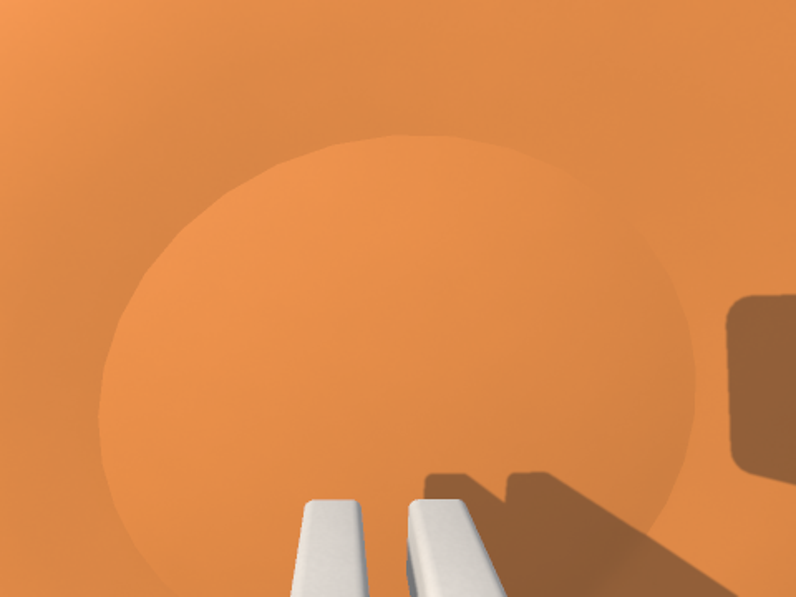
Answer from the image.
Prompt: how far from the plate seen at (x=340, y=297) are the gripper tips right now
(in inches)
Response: 2.0 inches

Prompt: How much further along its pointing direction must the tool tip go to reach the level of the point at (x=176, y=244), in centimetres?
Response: 4.0 centimetres

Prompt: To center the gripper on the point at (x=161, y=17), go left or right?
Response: left

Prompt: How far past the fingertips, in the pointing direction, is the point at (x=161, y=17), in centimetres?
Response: 2.9 centimetres

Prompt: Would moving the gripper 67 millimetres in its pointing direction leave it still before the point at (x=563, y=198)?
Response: no

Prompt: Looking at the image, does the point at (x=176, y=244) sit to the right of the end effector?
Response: no

